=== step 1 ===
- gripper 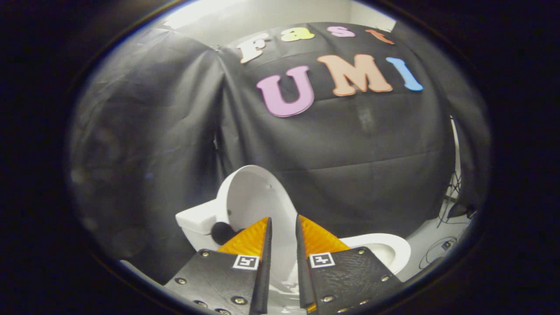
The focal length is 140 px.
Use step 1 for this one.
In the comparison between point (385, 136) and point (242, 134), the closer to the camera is point (385, 136).
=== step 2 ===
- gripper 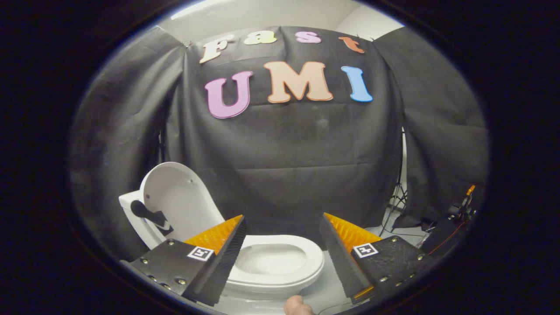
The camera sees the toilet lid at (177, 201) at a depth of 36.9 cm.
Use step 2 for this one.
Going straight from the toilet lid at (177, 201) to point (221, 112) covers 59.7 cm.
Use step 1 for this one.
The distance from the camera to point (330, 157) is 66.4 cm.
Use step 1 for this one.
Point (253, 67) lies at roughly 74.5 cm from the camera.
